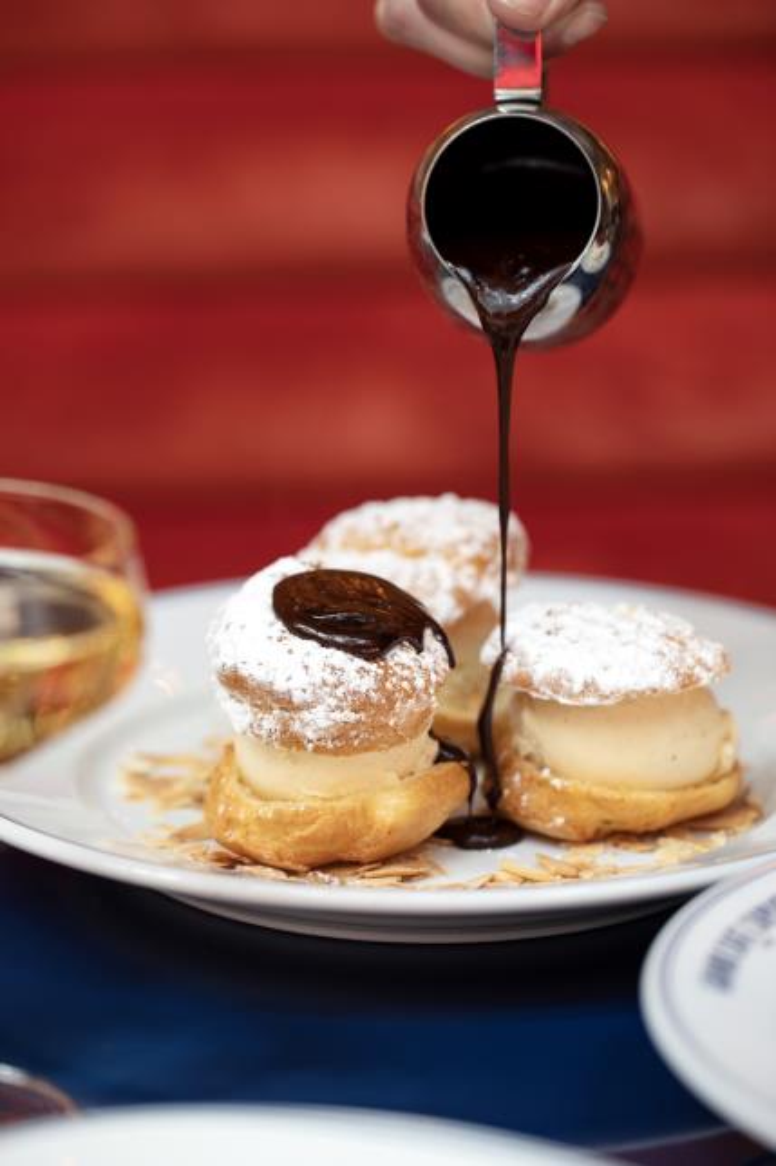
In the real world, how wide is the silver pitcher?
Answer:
About 57 mm.
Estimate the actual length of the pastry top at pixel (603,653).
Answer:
About 62 mm.
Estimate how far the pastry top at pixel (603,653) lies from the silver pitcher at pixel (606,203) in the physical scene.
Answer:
About 114 mm.
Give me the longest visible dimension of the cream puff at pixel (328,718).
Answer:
About 71 mm.
